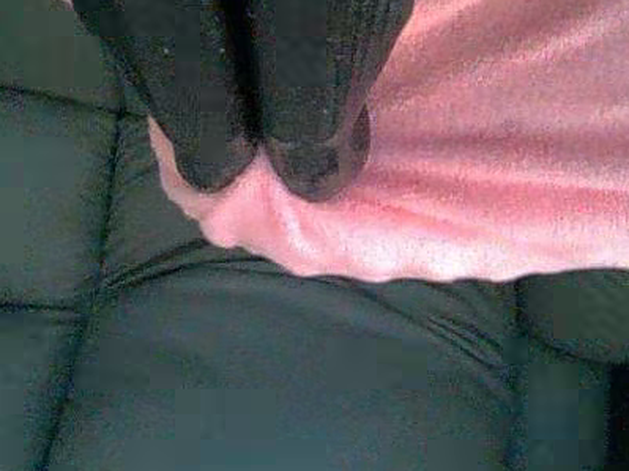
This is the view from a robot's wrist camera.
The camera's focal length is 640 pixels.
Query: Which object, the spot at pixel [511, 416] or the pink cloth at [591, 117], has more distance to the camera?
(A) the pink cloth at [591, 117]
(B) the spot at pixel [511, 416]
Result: (B)
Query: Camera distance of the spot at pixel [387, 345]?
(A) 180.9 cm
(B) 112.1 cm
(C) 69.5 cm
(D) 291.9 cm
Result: (C)
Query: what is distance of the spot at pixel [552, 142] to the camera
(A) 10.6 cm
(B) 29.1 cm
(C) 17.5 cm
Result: (A)
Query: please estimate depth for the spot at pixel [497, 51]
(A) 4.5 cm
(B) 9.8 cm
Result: (B)
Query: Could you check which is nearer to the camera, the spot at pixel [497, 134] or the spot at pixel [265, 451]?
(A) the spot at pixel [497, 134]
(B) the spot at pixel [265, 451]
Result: (A)
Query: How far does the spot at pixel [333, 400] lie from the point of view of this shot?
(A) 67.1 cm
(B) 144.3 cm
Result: (A)
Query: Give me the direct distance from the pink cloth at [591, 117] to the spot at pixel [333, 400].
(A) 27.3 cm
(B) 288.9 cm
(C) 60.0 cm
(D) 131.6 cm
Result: (C)
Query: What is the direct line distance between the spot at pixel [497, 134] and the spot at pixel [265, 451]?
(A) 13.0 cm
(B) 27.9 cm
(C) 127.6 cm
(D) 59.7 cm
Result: (D)
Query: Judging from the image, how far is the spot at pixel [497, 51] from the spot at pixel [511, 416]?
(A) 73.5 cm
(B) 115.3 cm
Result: (A)
